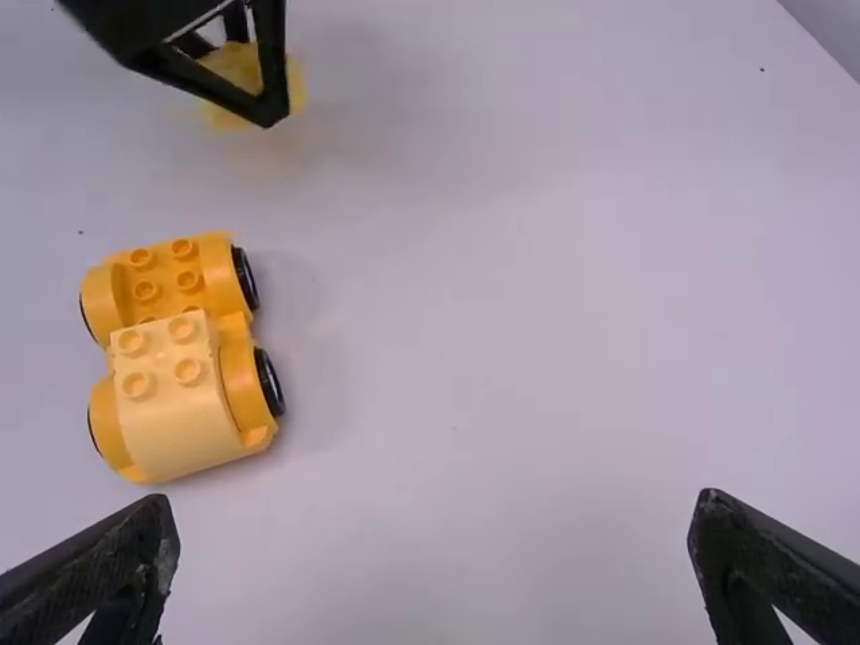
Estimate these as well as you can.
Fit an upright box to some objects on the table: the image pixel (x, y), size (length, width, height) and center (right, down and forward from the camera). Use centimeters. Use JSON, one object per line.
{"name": "yellow toy block vehicle", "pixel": [188, 387], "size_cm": [9.4, 5.9, 4.2], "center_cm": [-9.1, 0.9, 19.5]}

